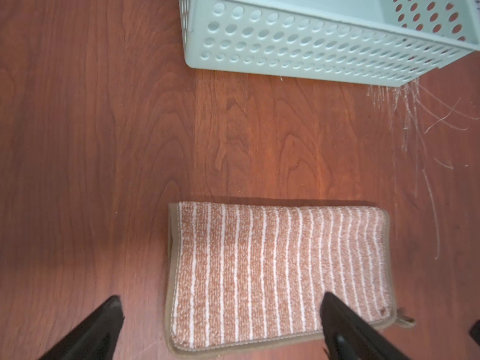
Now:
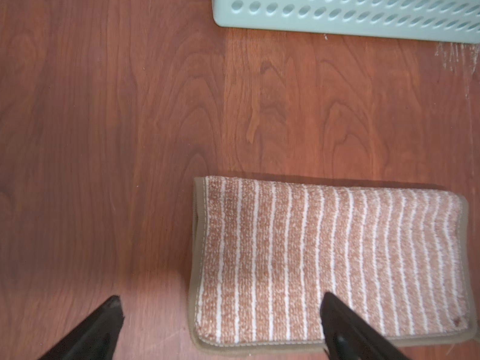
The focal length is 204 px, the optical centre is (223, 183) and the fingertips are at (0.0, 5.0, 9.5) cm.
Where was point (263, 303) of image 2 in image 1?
[230, 310]
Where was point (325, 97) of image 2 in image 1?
[280, 129]
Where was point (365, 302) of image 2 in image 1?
[314, 301]
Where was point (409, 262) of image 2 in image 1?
[347, 266]
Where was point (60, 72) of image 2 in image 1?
[38, 107]
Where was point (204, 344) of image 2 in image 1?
[179, 350]
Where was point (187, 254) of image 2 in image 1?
[163, 272]
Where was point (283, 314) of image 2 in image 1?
[247, 318]
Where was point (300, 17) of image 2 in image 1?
[259, 64]
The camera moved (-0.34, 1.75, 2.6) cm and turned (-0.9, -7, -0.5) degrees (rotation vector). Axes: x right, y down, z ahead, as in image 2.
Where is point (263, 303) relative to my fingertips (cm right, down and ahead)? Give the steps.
In image 1: (230, 310)
Lens distortion: small
Without the rotation = (230, 310) rotated by (0.9, 7, 0.5) degrees = (254, 307)
Disparity in x = 254 - 263 = -9 px, too small to triangulate
Depth by eye ~ 15.3 cm
Right of the camera ~ 3.0 cm
Down from the camera ~ 8.4 cm
Offset = (right, down, depth) - fingertips = (3.0, 8.4, 15.3) - (0.0, 5.0, 9.5) = (3.0, 3.4, 5.8) cm
If I closed now, would that point be between the fingertips? no
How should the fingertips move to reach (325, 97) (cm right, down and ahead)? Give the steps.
In image 1: (280, 129)
Lens distortion: small
Without the rotation = (280, 129) rotated by (0.9, 7, 0.5) degrees = (309, 124)
Disparity in y = 124 - 97 = 27 px
Pixels from centre = 124 - 183 = -59 px
Depth = (focal length * move down - pixels from centre * move ahead) / disparity = (204 * 1.75 - (-59) * 2.6) / 27 = (357 - (-153.4)) / 27 = 510.4 / 27 = 18.9 cm
Right of the camera ~ 9.4 cm
Down from the camera ~ -7.6 cm
Offset = (right, down, depth) - fingertips = (9.4, -7.6, 18.9) - (0.0, 5.0, 9.5) = (9.4, -12.6, 9.4) cm
If I closed now, would that point be between the fingertips? no
